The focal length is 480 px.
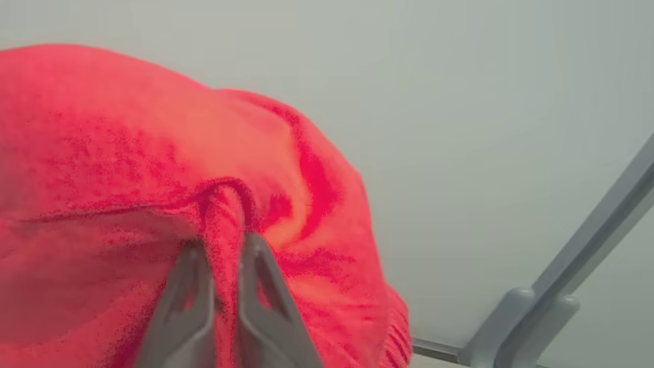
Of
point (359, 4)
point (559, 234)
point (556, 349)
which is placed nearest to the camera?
point (359, 4)

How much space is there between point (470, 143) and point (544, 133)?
84 millimetres

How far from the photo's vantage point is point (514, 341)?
865 mm

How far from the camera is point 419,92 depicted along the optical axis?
2.004 ft

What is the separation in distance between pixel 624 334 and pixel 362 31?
0.66 metres

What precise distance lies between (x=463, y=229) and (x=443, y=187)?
8.0cm

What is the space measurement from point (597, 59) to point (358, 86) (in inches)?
10.26

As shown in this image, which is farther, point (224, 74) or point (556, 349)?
point (556, 349)

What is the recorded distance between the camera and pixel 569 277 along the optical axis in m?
0.79

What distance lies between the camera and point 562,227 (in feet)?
2.39

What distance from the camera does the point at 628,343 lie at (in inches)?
34.15

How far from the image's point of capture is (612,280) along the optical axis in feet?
2.61

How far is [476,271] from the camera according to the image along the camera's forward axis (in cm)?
77.1

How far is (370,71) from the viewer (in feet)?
1.96

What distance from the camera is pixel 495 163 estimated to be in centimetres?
66.8

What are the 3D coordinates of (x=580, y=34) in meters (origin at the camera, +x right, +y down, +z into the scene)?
(0.271, -0.162, 0.578)

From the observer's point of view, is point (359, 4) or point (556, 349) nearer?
point (359, 4)

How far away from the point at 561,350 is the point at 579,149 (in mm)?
402

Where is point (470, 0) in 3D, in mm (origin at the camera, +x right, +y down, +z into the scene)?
(150, -197, 554)

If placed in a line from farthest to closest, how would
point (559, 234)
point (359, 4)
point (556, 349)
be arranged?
point (556, 349) > point (559, 234) > point (359, 4)

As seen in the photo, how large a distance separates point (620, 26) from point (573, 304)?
0.43 m

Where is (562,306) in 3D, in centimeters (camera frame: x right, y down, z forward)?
(35.3, 18.7, 81.3)
